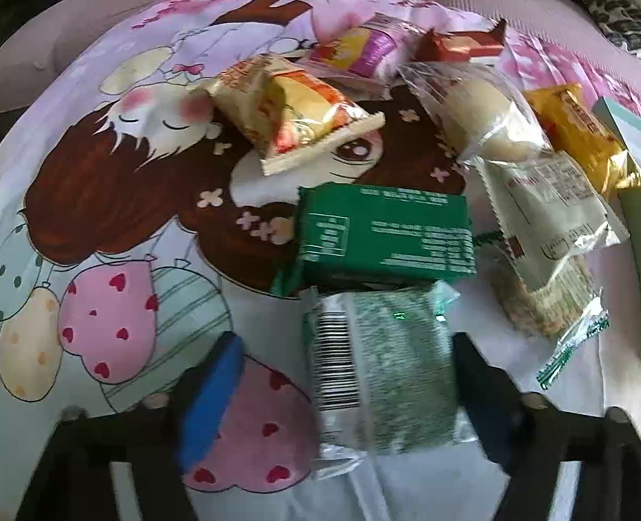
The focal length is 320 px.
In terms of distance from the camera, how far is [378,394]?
0.094 meters

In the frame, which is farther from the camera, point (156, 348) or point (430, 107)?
point (430, 107)

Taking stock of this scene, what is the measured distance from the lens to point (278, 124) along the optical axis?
0.134 metres

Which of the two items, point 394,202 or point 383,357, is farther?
point 394,202

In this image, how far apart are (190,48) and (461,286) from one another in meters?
0.258

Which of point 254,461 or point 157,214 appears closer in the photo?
point 254,461

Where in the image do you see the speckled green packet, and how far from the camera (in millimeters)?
(386, 374), 96 millimeters

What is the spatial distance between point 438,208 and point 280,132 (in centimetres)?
7.5

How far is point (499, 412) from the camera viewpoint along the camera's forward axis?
0.224ft

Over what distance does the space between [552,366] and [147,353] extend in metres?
0.177

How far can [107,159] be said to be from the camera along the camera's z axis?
0.525 ft

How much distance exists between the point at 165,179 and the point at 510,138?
183mm

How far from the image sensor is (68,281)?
12.8 centimetres

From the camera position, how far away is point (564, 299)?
11.3 cm

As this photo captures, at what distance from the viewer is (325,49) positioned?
17.2 centimetres

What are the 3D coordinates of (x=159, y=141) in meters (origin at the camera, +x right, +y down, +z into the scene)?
(-0.099, -0.071, 0.168)

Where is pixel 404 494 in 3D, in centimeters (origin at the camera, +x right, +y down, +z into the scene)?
(3.1, 9.2, 9.8)

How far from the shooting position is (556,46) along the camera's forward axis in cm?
25.7
